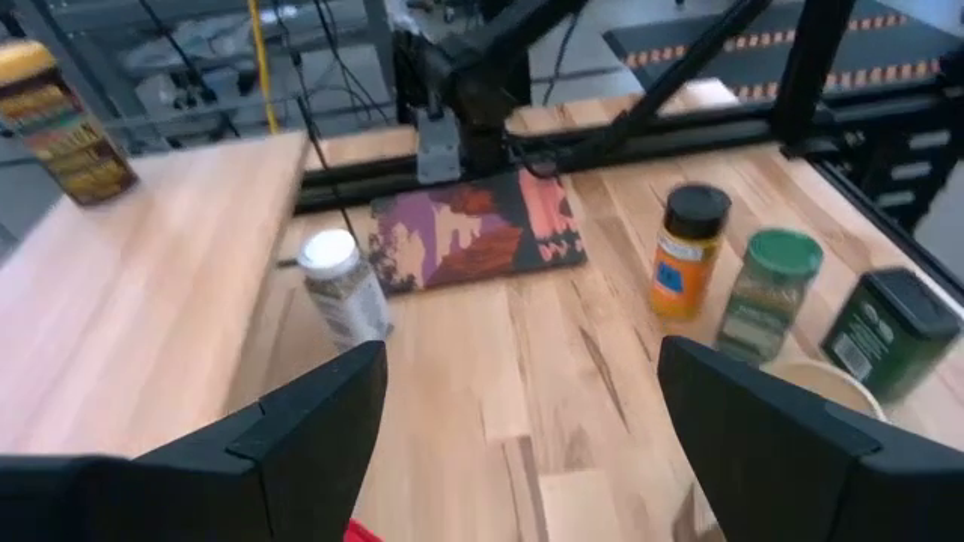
Where would the green tin seen at (x=895, y=330) land, bottom or top, once the image is given a quarter-turn counterclockwise? -> Top
From the viewpoint of someone looking back toward the camera, is the green jar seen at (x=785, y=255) on their right or left? -> Left
